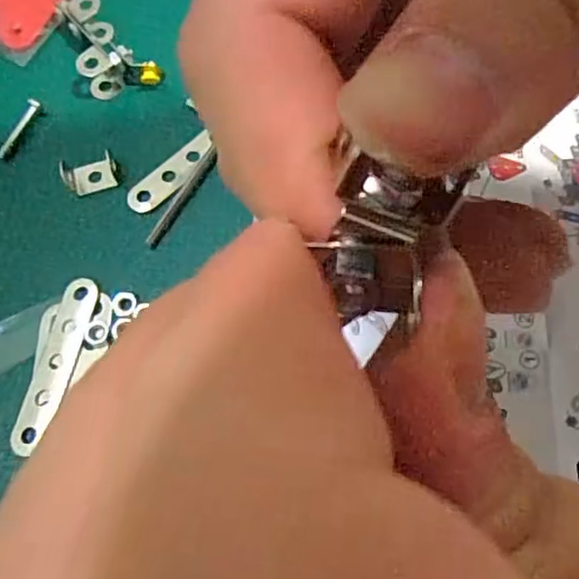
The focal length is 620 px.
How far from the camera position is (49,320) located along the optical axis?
7.26 inches

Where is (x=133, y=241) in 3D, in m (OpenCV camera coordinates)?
(-0.048, -0.015, 0.190)

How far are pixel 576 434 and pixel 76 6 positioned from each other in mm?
200

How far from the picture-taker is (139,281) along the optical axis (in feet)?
0.610

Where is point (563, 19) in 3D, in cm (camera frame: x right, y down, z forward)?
(3.0, -3.0, 6.5)

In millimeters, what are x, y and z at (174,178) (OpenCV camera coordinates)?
(-36, -36, 195)

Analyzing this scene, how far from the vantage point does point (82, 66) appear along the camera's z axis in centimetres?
19.3

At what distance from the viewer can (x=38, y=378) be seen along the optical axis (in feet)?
0.586

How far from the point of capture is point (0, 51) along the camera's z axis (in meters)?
0.210

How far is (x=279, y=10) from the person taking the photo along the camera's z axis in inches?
2.77

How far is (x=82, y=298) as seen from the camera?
7.28 inches

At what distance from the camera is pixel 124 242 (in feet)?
0.626

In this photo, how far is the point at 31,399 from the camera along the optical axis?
0.580 feet
